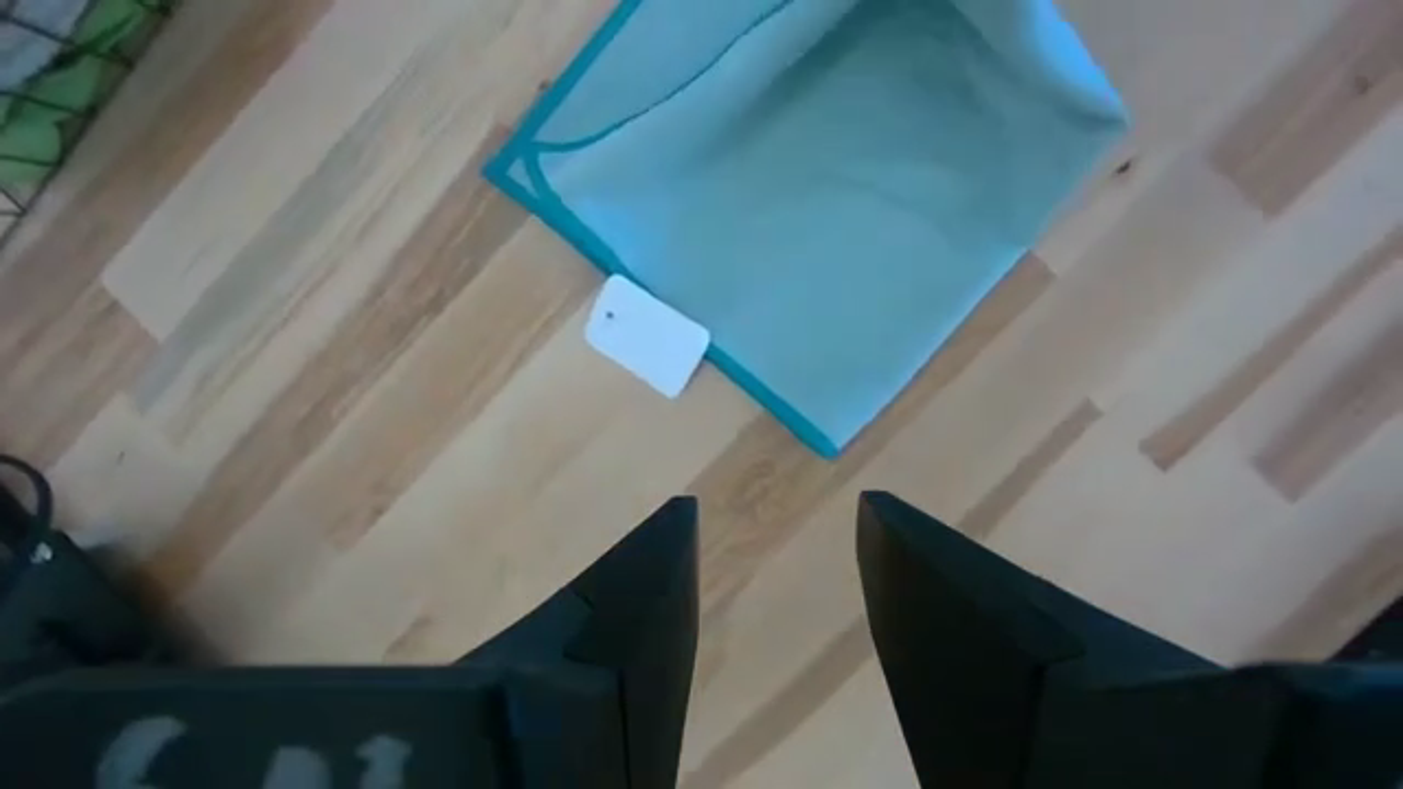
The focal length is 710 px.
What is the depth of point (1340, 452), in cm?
28.0
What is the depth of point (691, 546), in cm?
9.1
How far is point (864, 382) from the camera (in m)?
0.297
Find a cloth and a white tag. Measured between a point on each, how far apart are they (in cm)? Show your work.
Cloth: at (812, 161), depth ≈ 29.5 cm
White tag: at (641, 332), depth ≈ 30.4 cm
Offset across the image ≈ 10.1 cm
Depth offset = 30.4 − 29.5 = 0.9 cm
Straight-line distance = √(offset across the image² + depth offset²) = √(10.1² + 0.9²) = 10.1 cm
